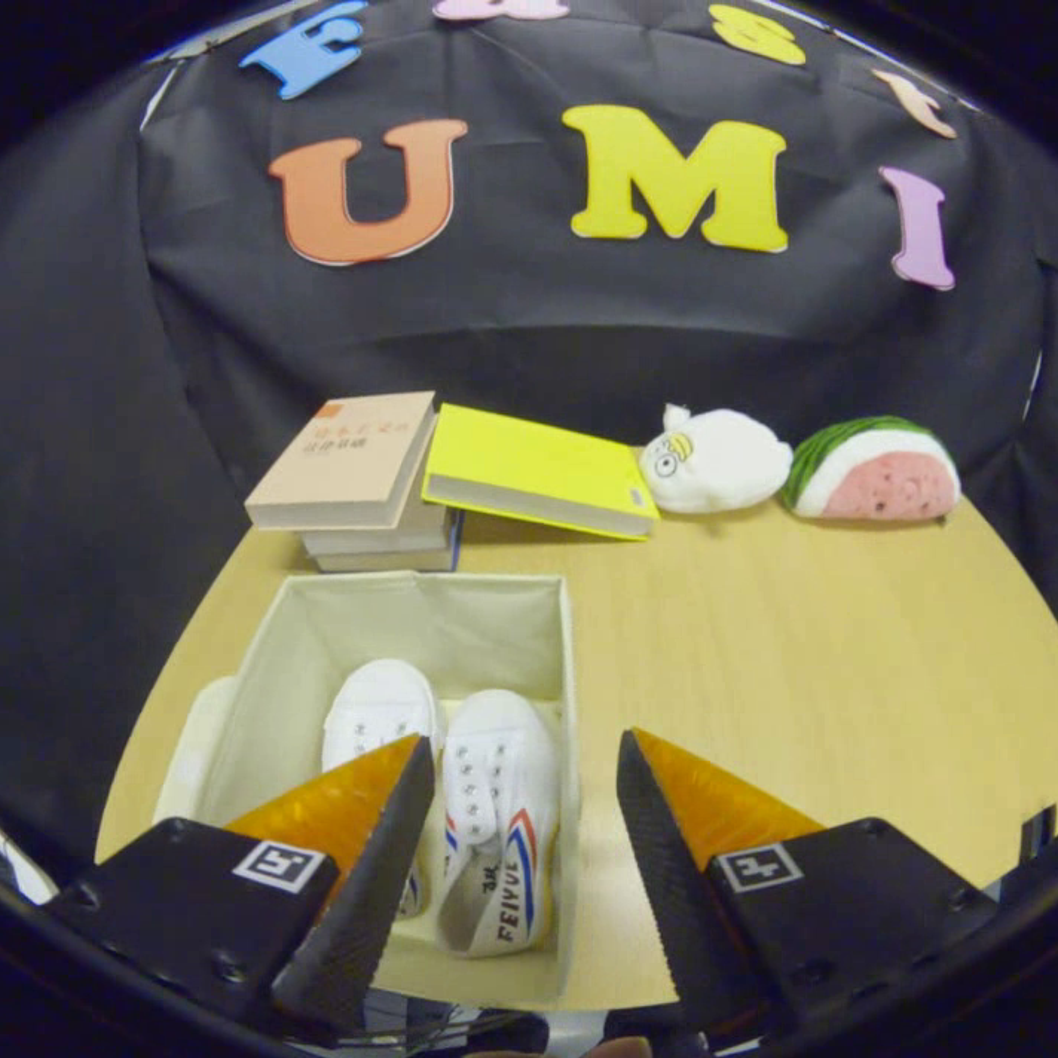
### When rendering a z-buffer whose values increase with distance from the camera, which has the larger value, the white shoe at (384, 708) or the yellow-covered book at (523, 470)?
the yellow-covered book

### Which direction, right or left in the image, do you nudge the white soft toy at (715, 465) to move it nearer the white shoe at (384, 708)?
left

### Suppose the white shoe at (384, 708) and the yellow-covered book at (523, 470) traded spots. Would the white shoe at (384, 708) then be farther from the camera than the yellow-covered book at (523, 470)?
yes

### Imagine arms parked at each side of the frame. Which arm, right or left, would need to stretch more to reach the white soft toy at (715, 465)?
left

